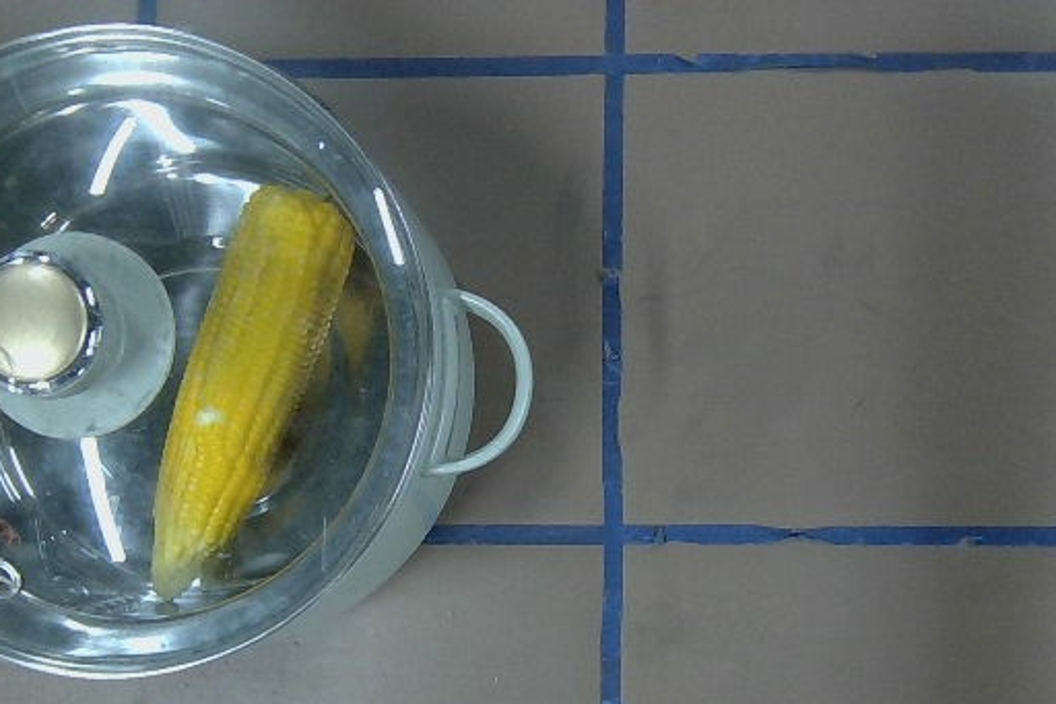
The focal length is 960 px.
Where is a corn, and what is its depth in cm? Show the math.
Pixel: (262, 335)
Edges: (172, 597), (312, 195)
Size in the image = sqrt((312 - 172)**2 + (597 - 195)**2) = 426 px
Physical size ~ 18.1 cm
Depth = focal length * physical size / size in the image = 960 * 18.1 / 426 = 40.8 cm
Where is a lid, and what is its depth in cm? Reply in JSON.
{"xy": [67, 184], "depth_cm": 41.2}
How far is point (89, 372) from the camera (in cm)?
30.5
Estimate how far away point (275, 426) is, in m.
0.411
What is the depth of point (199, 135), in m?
0.393
